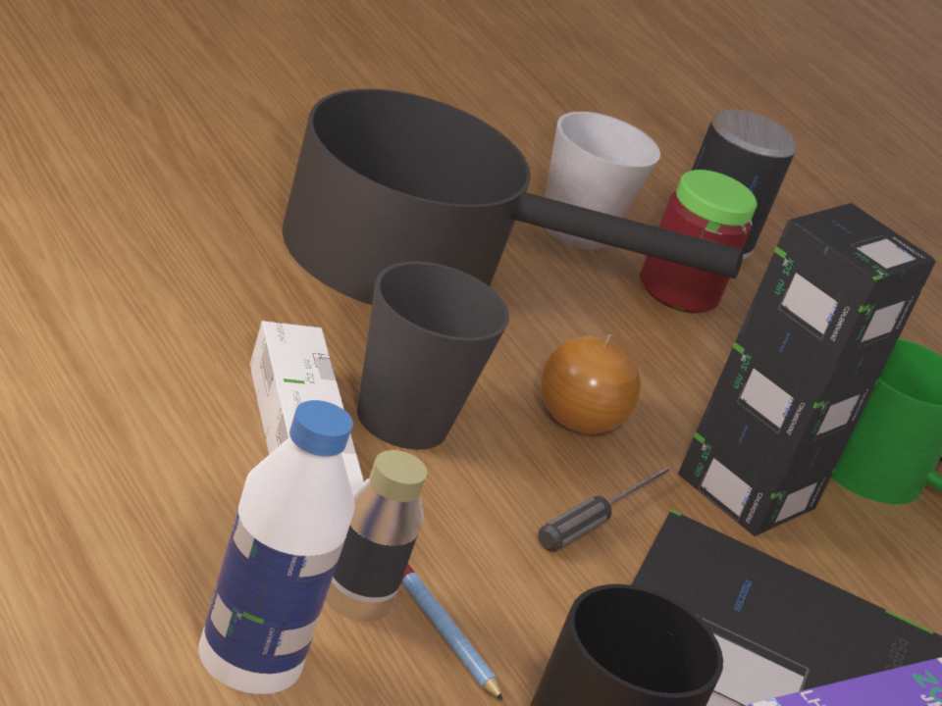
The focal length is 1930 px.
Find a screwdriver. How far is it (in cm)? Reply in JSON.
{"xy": [582, 519], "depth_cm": 122.7}
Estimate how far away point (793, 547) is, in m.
1.302
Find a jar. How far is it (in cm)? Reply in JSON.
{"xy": [706, 218], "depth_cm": 148.4}
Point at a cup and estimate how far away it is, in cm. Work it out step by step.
Pixel: (596, 174)
Edges: (553, 150), (649, 175)
Size in pixels = √((649 - 553)² + (175 - 150)²) = 99 px
Physical size ≈ 7.9 cm
Distance = focal length × physical size / size in pixels = 1930 × 7.9 / 99 = 154.0 cm
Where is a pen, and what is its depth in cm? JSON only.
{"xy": [450, 632], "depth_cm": 111.2}
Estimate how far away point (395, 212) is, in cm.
136.0
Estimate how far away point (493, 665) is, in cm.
111.3
